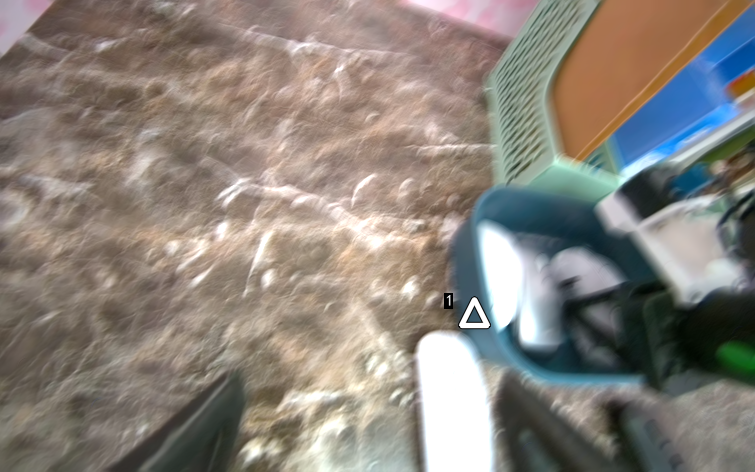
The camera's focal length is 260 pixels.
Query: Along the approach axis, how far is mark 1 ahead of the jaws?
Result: 111 mm more.
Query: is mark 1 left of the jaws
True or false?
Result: false
